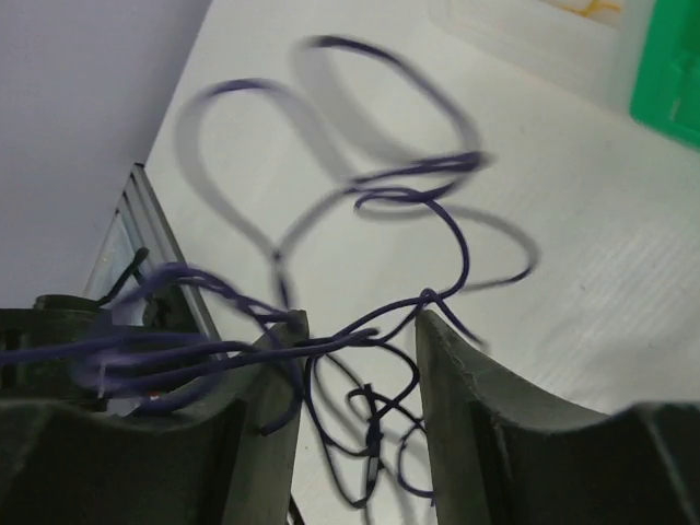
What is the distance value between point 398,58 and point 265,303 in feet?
0.657

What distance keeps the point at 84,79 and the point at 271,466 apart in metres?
0.598

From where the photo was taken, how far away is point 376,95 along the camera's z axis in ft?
1.015

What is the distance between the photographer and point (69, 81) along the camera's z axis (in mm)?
543

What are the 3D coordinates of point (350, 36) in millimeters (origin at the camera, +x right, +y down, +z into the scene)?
(1, -162, 338)

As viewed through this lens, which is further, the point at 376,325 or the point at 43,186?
the point at 43,186

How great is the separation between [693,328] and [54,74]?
0.628m

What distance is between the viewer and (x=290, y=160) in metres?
0.370

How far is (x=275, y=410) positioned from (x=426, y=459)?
0.583ft

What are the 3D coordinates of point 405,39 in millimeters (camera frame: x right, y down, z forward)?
(35, -141, 297)

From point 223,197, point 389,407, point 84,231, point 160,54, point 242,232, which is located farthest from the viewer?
point 84,231

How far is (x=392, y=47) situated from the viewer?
1.001 feet

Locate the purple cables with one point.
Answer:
[428,166]

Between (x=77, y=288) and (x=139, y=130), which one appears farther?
(x=77, y=288)

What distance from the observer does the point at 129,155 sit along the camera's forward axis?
62.7 centimetres

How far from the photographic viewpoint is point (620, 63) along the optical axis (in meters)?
0.159

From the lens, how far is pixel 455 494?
8.1 centimetres

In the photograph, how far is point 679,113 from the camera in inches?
5.85
